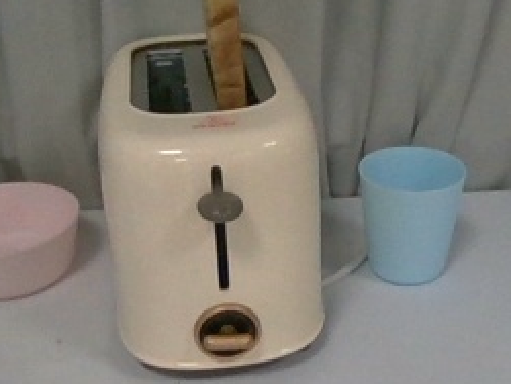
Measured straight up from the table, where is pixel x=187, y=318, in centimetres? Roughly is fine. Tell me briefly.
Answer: It's 6 centimeters up.
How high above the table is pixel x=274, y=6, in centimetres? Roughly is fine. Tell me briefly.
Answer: Its height is 19 centimeters.
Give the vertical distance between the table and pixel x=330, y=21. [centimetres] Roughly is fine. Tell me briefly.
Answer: Its height is 17 centimeters.
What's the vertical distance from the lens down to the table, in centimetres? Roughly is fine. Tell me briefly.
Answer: It's 34 centimeters up.
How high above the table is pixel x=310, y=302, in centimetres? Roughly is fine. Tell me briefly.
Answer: It's 5 centimeters up.
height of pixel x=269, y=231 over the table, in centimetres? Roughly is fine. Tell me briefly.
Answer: It's 11 centimeters up.
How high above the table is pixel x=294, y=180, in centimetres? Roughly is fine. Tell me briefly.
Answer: Its height is 13 centimeters.
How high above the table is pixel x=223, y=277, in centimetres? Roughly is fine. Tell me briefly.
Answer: Its height is 8 centimeters.
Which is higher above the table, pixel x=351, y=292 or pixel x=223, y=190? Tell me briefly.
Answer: It's pixel x=223, y=190.
